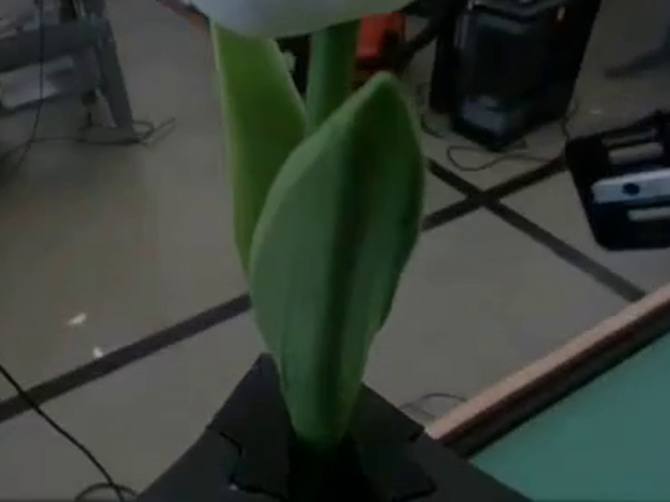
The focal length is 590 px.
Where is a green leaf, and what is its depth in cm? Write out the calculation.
Location: (338, 228)
Endpoints: (257, 225), (397, 278)
Span in the image = sqrt((397 - 257)**2 + (278 - 225)**2) = 150 px
True span ~ 1.9 cm
Distance from the camera = focal length * true span / span in the image = 590 * 1.9 / 150 = 7.5 cm
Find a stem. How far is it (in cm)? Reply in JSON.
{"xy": [338, 38], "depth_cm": 7.6}
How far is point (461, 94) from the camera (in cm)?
252.5
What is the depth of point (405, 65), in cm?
291.6
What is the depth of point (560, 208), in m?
2.128
